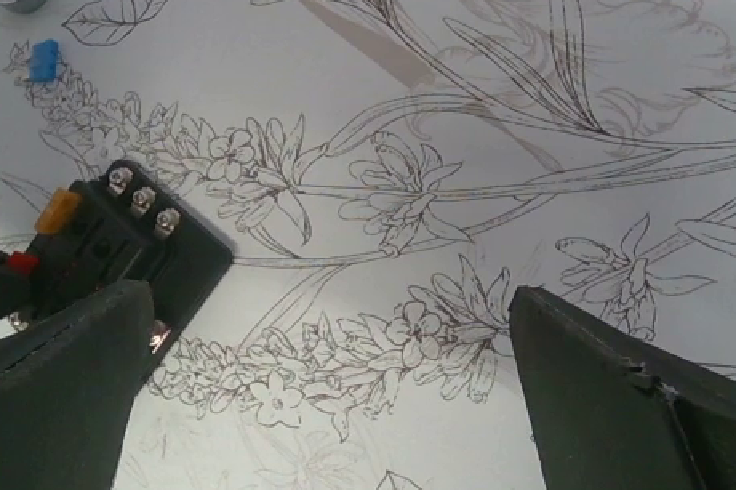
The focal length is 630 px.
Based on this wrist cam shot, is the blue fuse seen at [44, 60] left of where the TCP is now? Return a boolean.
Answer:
true
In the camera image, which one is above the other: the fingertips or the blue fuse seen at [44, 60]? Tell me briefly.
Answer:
The blue fuse seen at [44, 60] appears above the fingertips in the camera image.
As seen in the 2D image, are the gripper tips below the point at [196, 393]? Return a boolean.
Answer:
False.
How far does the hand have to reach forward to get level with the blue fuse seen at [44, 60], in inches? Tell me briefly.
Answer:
The axial distance from the jaws to the blue fuse seen at [44, 60] is 6.3 inches.
